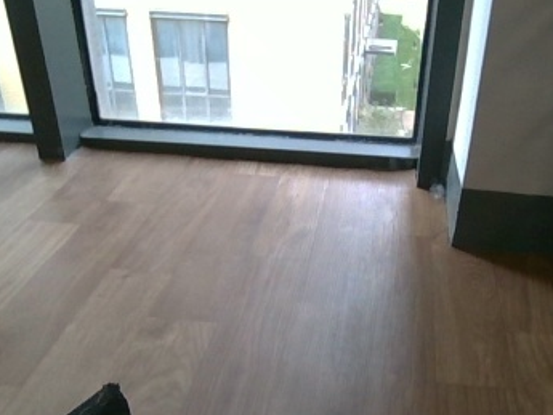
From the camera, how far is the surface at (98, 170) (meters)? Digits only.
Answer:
1.471
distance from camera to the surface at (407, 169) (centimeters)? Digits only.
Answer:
142.6
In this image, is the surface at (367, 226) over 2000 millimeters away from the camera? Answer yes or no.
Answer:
No
